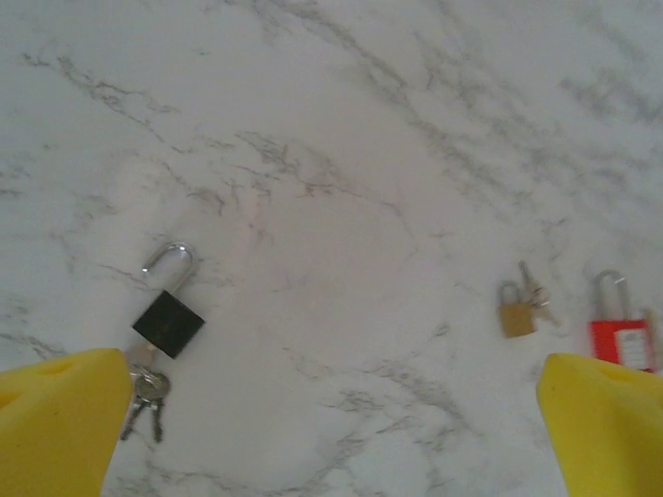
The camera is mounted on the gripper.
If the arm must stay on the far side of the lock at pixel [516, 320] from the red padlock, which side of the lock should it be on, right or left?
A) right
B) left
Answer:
B
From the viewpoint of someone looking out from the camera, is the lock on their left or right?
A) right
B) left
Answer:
A
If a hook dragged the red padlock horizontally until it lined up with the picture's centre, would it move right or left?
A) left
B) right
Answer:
A
